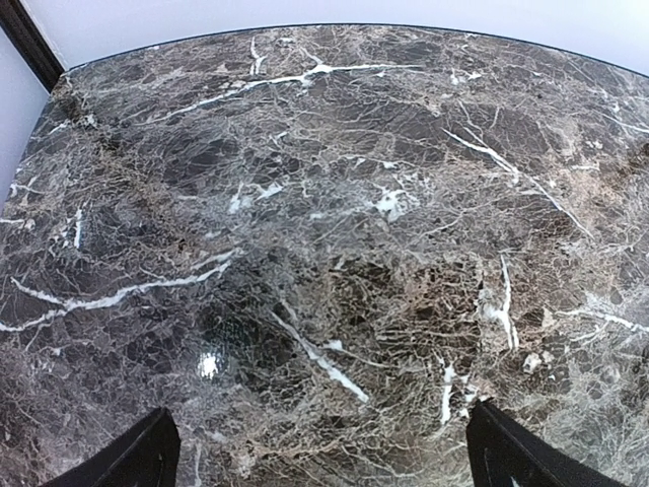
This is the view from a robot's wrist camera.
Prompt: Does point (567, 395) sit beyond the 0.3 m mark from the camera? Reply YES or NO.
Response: NO

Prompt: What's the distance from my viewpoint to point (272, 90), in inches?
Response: 12.1 in

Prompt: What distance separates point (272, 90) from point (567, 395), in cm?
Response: 36.1 cm

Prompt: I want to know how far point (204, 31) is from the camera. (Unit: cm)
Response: 37.6 cm

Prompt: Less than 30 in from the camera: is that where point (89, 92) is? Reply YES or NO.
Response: YES

